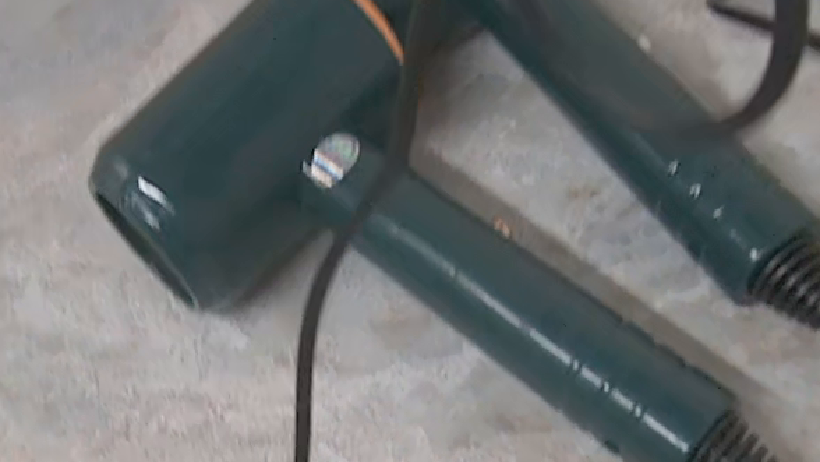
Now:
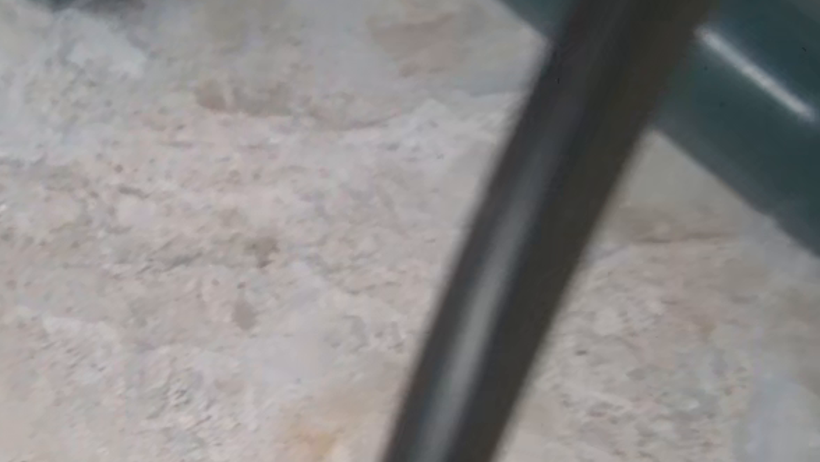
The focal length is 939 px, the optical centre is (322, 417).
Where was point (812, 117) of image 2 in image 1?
[567, 359]
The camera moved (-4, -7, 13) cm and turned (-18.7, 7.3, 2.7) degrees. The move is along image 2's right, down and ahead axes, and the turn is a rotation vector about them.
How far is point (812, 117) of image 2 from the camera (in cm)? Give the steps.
In image 1: (567, 359)
Lens distortion: small, but non-square pixels can throw off triangulation
Depth ~ 14.4 cm
